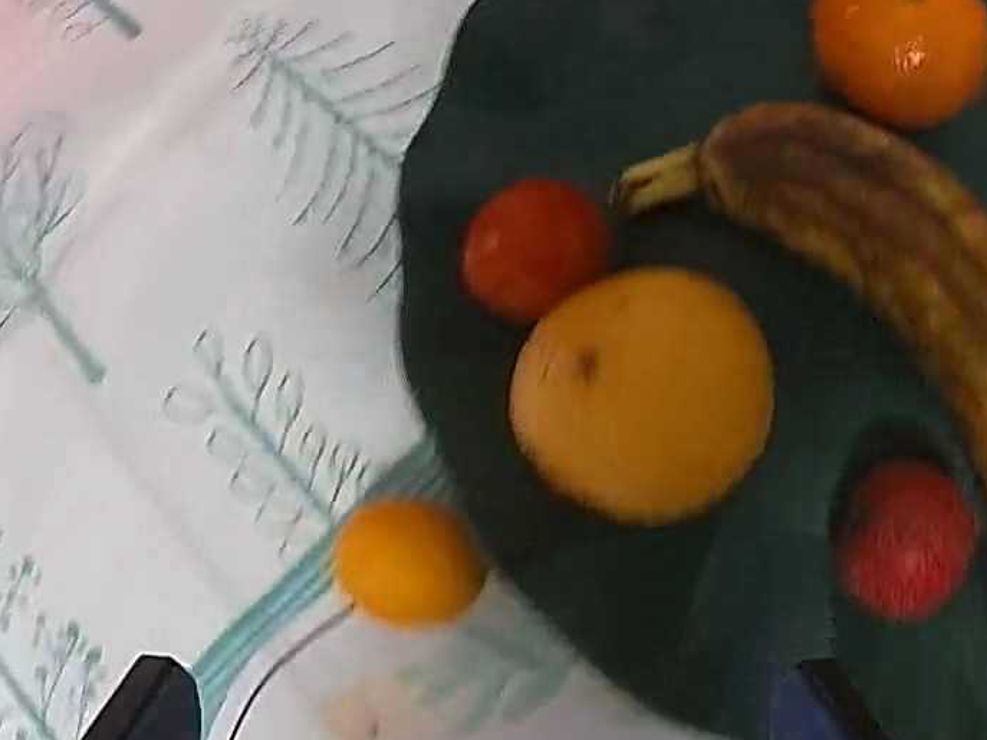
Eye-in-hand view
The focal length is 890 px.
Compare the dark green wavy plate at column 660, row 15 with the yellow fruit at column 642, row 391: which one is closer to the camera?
the yellow fruit
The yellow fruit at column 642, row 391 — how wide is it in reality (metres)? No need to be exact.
0.05 metres
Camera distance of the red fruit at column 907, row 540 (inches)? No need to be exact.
7 inches
